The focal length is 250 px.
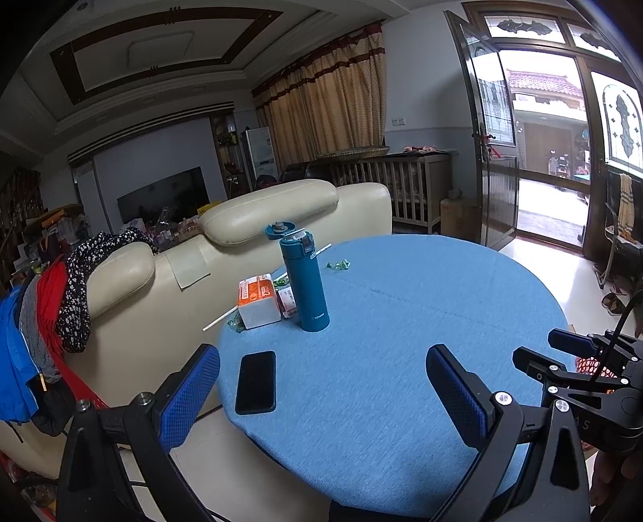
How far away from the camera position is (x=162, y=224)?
2.775 metres

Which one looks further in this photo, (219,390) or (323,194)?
(323,194)

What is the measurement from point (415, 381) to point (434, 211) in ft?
7.000

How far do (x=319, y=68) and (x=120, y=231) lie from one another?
3380 millimetres

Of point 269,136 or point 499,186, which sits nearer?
point 499,186

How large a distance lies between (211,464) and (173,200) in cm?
409.6

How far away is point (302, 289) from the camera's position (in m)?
0.476

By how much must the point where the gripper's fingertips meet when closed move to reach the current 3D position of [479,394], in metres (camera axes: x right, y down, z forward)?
(0.059, 0.009, -0.060)

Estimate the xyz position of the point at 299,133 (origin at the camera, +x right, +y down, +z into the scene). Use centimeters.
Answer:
(-34.2, -234.7, 357.8)

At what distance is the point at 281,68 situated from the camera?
10.067 ft

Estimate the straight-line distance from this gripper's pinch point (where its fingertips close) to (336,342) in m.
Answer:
0.362

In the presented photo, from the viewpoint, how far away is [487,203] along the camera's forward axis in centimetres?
148.4

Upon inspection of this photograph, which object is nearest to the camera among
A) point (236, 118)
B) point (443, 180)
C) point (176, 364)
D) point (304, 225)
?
point (176, 364)

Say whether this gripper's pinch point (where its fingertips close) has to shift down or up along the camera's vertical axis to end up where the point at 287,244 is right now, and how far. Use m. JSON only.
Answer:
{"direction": "up", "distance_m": 0.089}

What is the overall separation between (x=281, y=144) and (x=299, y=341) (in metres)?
4.390

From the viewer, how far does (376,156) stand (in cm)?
214.8

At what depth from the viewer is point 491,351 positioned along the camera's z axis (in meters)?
0.359

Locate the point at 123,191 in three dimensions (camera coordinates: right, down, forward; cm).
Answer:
(-327.4, -139.8, 296.2)

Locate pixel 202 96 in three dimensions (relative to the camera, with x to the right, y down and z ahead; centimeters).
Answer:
(-217.8, -330.0, 328.1)

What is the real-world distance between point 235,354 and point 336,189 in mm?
809

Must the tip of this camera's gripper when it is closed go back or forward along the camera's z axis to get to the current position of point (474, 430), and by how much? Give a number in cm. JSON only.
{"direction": "back", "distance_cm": 6.8}

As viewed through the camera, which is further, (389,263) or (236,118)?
(236,118)

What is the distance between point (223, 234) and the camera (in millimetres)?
695

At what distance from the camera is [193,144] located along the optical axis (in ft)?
11.702

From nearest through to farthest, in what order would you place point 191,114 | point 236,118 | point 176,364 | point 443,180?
point 176,364, point 443,180, point 191,114, point 236,118

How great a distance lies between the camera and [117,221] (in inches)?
117.37

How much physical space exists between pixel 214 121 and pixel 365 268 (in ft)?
15.220
